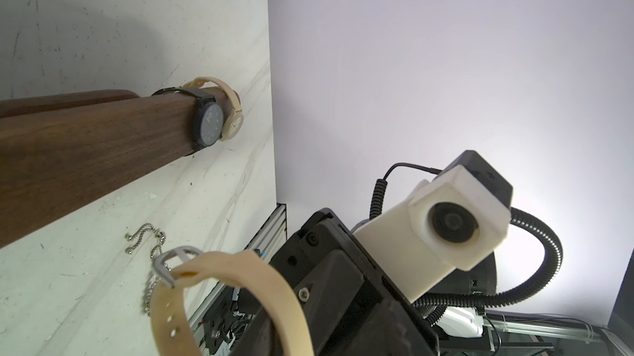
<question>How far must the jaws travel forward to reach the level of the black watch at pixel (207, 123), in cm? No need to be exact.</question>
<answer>~17 cm</answer>
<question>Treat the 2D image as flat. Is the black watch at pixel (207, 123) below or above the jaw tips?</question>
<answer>above</answer>
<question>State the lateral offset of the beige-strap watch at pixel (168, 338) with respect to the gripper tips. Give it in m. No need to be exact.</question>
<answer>0.06 m left</answer>
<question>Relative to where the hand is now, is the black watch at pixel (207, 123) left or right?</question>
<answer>left</answer>
